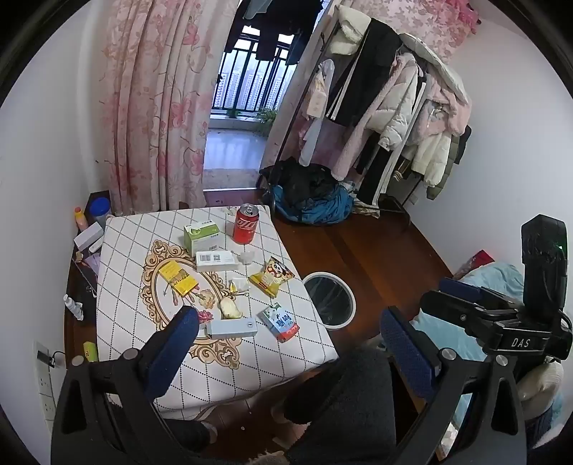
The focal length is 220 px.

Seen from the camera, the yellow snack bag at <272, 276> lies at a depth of 557 mm.
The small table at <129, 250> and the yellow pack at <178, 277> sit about 182 mm from each other.
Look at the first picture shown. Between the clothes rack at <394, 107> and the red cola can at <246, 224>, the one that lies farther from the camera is the clothes rack.
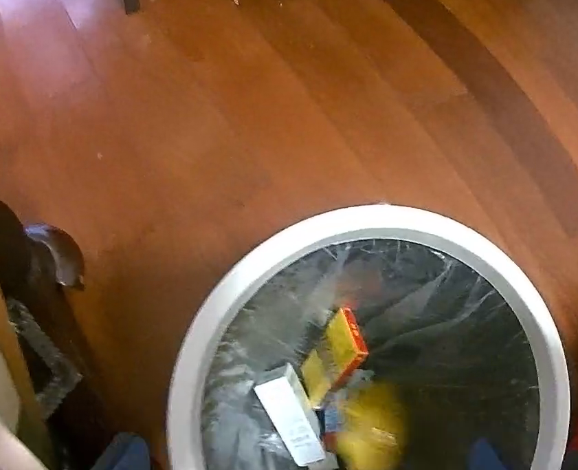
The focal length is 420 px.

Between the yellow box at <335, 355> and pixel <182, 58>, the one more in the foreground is the yellow box at <335, 355>.
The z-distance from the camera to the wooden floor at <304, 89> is 582 mm.
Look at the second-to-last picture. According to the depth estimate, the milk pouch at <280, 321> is 485 mm from the camera.
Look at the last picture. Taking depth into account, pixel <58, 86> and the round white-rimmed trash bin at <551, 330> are 684 mm apart.
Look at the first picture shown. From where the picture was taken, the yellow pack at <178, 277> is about 491 mm away.
